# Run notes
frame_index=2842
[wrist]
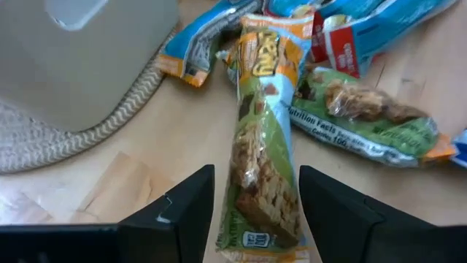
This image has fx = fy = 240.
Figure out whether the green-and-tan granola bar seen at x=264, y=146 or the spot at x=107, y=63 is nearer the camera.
The green-and-tan granola bar seen at x=264, y=146
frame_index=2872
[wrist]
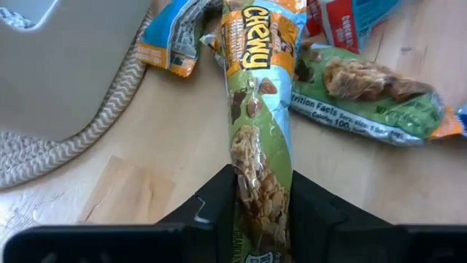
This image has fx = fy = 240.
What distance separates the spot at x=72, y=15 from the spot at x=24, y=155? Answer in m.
0.087 m
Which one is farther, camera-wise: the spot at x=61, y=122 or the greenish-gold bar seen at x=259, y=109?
The spot at x=61, y=122
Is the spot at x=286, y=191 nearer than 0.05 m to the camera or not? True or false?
False
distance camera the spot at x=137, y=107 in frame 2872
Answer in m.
0.140 m
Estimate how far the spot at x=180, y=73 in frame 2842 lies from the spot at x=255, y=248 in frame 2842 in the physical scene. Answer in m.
0.104 m
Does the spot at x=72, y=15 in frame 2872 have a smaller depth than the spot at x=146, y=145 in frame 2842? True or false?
True
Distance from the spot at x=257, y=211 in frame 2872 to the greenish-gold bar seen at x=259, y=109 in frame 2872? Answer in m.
0.038 m
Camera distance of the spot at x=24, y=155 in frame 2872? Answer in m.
0.132 m
